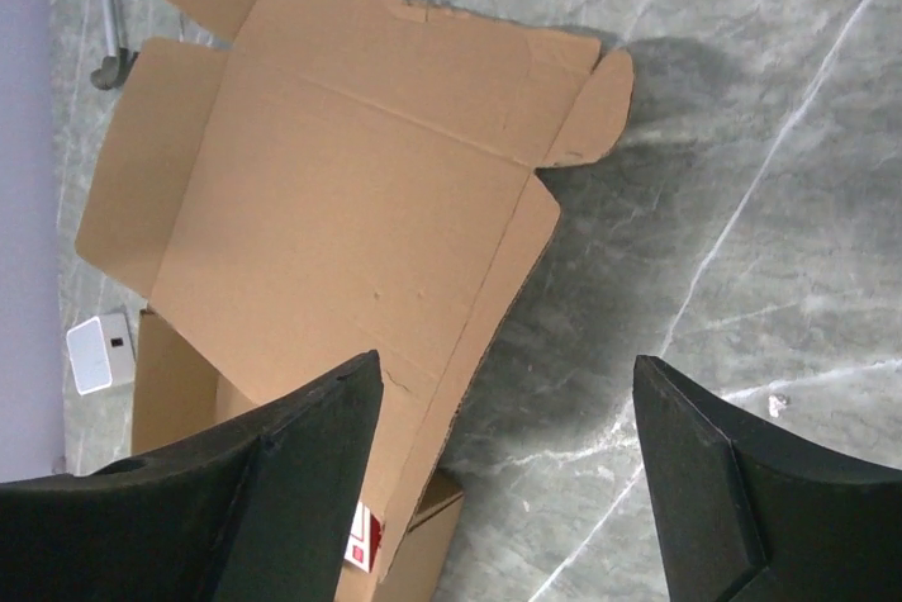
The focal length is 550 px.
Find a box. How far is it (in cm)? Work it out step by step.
Pixel: (99, 339)
Edge pixels: (92, 317), (109, 387)
Span in pixels = √((109 − 92)² + (387 − 317)²) = 72 px
Physical span ≈ 7.2 cm
Distance from the camera = focal length × physical span ÷ span in pixels = 550 × 7.2 ÷ 72 = 55.0 cm
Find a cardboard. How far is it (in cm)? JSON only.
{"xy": [323, 212], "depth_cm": 29.7}
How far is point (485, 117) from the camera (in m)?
0.250
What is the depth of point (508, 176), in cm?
23.9
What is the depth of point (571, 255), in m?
0.257
